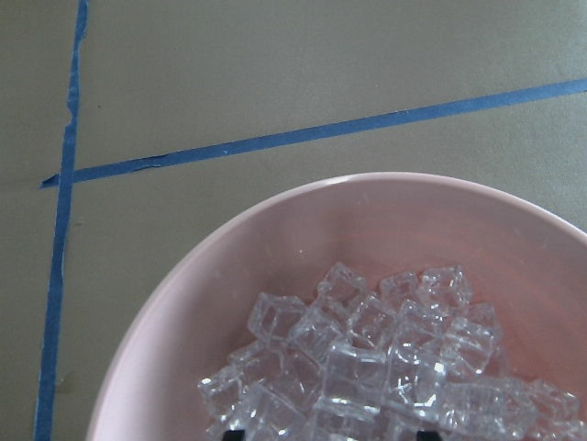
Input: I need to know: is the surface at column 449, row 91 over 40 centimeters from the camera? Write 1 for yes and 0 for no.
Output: 0
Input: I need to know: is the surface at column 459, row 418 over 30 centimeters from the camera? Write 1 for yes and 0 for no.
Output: 0
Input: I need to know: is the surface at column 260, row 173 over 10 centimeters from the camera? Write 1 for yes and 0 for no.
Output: 1
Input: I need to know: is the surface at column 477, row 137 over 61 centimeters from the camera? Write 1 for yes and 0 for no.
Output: 0
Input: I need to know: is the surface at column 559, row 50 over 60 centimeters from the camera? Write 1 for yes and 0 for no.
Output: 0
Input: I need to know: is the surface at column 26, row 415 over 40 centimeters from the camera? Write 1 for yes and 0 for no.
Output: 0
